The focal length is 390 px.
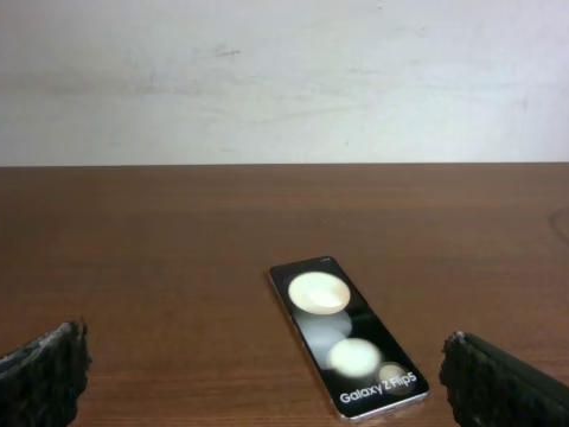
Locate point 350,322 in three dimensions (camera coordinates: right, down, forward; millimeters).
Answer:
(55, 92, 326)

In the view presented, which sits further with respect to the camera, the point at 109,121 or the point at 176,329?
the point at 109,121

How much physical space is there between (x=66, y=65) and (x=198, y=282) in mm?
390

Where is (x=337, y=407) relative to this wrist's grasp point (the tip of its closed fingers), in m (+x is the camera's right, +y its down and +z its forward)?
(0.039, 0.097, 0.165)

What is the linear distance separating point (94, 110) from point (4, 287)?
0.304 m

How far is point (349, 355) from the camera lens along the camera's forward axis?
0.976 feet

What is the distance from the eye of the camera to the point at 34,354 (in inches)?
2.95

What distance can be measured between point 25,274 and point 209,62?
35.5 centimetres

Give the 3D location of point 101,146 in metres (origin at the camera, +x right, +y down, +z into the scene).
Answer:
(-0.287, -0.105, 0.594)

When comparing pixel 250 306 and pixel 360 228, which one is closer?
pixel 250 306

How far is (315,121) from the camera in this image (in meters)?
0.591

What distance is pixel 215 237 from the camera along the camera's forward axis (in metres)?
0.441

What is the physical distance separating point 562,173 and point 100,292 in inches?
26.28

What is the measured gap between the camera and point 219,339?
313 mm

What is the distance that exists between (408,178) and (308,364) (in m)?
0.376

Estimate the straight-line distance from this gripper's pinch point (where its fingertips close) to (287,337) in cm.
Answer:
23.2

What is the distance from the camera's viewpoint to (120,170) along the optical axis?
0.600 m

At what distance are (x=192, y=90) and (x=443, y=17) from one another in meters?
0.364

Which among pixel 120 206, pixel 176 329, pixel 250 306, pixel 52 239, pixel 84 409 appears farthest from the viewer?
pixel 120 206

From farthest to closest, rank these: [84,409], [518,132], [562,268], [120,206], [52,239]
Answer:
1. [518,132]
2. [120,206]
3. [52,239]
4. [562,268]
5. [84,409]

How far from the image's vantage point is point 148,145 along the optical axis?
0.596m

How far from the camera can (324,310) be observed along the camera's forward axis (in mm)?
338

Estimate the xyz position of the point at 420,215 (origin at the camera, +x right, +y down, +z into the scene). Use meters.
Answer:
(0.172, 0.002, 0.493)

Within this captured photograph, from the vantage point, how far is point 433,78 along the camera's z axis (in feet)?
1.860

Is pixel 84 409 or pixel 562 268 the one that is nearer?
pixel 84 409

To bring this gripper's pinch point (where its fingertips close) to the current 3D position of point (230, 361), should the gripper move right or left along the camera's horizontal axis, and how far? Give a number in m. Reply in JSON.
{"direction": "left", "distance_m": 0.038}

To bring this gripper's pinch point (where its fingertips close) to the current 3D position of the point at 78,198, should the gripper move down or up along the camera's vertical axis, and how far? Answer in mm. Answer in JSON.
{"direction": "up", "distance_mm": 54}
